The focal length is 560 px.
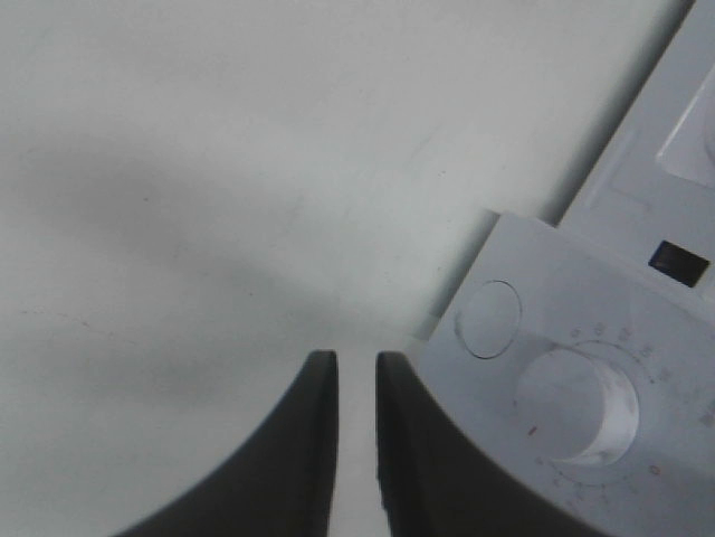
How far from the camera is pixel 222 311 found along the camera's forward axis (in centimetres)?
25.3

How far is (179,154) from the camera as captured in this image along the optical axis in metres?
0.220

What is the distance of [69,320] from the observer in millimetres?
230

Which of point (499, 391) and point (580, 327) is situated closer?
point (580, 327)

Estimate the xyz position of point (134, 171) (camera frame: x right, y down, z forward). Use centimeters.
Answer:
(-8.6, -2.9, 21.6)

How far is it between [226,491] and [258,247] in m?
0.183

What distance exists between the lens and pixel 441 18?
23.5 cm

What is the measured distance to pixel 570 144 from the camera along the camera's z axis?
283mm

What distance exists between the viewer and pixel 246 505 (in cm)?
6.5

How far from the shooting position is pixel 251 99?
0.725 feet

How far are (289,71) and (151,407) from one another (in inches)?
6.46

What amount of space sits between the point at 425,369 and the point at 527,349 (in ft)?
0.214

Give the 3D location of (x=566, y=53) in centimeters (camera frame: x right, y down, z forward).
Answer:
(9.8, -9.0, 26.2)

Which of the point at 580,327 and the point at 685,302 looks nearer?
the point at 685,302

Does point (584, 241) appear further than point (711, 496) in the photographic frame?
Yes

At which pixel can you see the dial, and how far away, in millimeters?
(574,408), 181 millimeters

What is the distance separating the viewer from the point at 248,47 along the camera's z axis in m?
0.213

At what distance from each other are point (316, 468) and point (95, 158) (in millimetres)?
172
